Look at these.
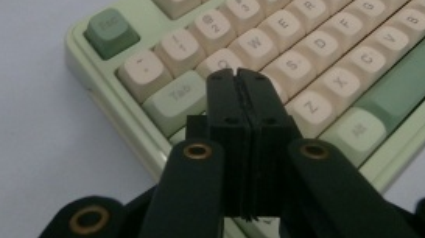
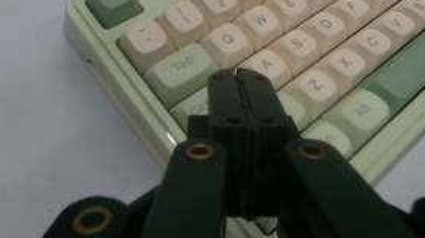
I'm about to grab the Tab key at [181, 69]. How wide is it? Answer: 1.7 centimetres
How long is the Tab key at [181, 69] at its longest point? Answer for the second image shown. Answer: 2.6 centimetres
